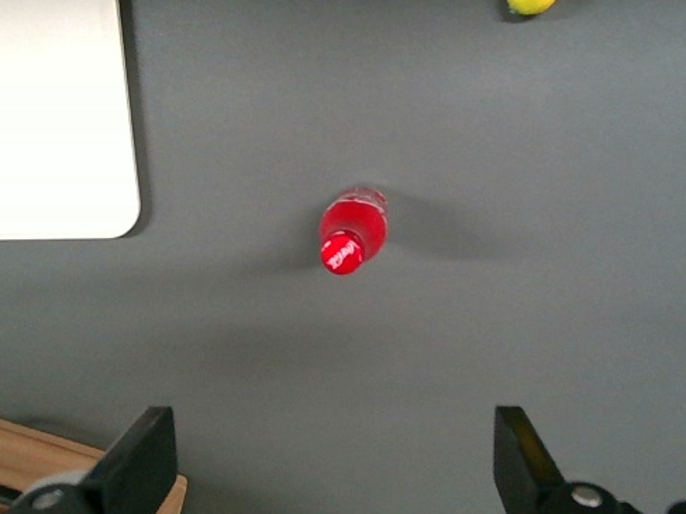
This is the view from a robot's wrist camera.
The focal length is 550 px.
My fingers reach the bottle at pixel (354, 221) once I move 2 millimetres to the right, 30 millimetres up and 228 millimetres forward.
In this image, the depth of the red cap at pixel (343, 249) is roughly 350 millimetres.
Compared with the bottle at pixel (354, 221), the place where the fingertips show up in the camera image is lower.
